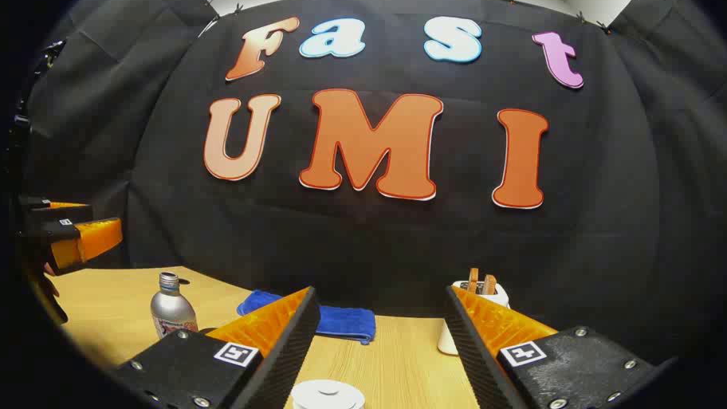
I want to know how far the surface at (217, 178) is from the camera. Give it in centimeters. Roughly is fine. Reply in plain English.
The camera is separated from the surface at (217, 178) by 71 centimetres.
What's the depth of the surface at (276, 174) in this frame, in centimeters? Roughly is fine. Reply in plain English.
The depth of the surface at (276, 174) is 68 centimetres.
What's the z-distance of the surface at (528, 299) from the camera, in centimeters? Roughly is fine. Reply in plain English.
The surface at (528, 299) is at a depth of 58 centimetres.
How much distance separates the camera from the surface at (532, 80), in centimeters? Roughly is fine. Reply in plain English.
Measured from the camera, the surface at (532, 80) is 55 centimetres away.
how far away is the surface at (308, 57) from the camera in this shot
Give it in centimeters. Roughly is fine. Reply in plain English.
In camera coordinates, the surface at (308, 57) has a depth of 68 centimetres.
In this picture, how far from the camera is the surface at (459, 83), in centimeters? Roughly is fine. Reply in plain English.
In this image, the depth of the surface at (459, 83) is roughly 60 centimetres.
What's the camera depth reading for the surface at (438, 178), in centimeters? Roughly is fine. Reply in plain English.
The image puts the surface at (438, 178) at a depth of 61 centimetres.
